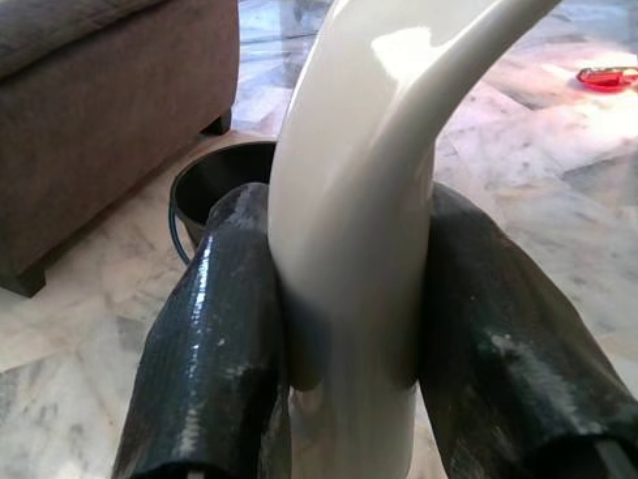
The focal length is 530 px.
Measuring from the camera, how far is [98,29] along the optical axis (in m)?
0.92

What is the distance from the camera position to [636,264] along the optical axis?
3.314 feet

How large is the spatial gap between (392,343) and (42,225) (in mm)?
1009

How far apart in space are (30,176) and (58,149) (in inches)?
2.77

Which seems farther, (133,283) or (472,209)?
(133,283)

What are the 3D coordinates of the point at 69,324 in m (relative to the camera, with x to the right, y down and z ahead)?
(-0.464, 0.158, 0.952)

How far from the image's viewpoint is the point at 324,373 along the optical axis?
2.97 inches

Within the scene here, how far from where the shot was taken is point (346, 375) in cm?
7.5

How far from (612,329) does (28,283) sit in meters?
1.05

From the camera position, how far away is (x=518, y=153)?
4.333ft

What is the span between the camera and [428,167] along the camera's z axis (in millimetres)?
62

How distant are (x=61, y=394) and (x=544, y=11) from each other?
37.35 inches

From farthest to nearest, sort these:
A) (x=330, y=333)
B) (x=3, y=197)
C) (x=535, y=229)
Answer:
(x=535, y=229)
(x=3, y=197)
(x=330, y=333)

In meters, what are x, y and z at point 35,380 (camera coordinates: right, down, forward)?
(-0.479, 0.239, 0.867)

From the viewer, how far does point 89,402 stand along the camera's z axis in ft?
2.74

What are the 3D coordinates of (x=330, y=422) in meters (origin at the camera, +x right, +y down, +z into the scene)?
(0.002, 0.028, 0.082)

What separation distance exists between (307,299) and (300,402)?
0.071 feet

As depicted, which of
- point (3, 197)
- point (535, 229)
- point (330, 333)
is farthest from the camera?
point (535, 229)

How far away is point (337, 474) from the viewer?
0.304 ft

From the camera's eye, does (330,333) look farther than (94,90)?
No

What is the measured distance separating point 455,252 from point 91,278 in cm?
108.5

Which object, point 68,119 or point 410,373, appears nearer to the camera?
point 410,373

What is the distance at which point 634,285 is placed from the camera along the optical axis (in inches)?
38.24
